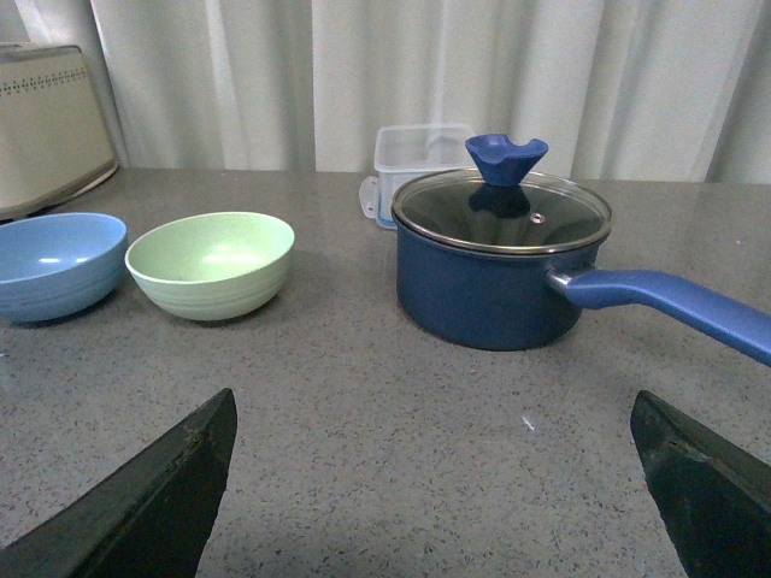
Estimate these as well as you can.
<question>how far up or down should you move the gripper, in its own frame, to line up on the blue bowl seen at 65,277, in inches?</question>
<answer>Go 3.9 inches down.</answer>
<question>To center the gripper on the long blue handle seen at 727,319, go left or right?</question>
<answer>Right, no doubt.</answer>
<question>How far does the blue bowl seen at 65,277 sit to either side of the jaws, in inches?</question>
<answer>Estimate: 9.8 inches to the left.</answer>
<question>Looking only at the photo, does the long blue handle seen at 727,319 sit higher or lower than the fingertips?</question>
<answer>The long blue handle seen at 727,319 is higher in the photo.</answer>
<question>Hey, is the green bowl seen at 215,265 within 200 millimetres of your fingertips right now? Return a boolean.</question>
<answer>false</answer>
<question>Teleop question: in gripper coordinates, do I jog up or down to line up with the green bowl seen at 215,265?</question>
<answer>Go down.</answer>
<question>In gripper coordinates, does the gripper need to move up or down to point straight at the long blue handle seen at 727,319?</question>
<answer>Shift down.</answer>
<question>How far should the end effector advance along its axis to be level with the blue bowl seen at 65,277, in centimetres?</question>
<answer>23.9 centimetres or so.</answer>
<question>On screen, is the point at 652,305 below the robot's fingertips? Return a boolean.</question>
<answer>False.</answer>
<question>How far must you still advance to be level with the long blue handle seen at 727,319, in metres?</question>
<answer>The long blue handle seen at 727,319: 0.116 metres.</answer>
